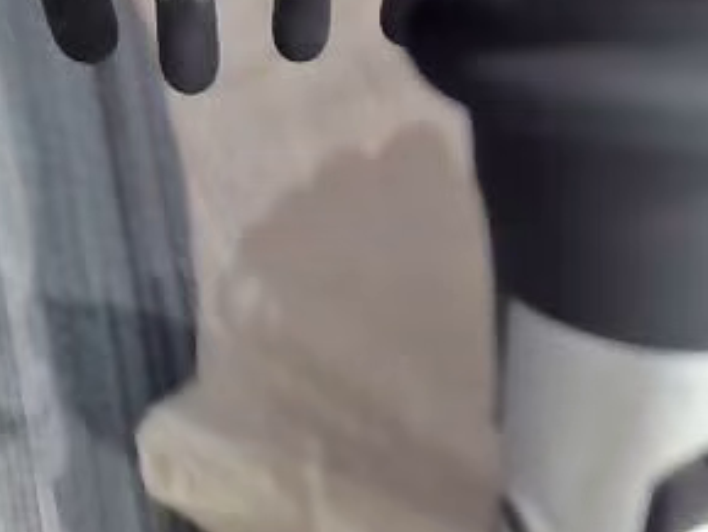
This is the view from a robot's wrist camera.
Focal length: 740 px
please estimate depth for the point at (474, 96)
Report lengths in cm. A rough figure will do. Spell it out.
Seven centimetres.
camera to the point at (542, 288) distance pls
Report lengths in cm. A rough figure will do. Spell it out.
Seven centimetres.
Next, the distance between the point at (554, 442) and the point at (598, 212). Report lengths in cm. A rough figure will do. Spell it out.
Three centimetres.
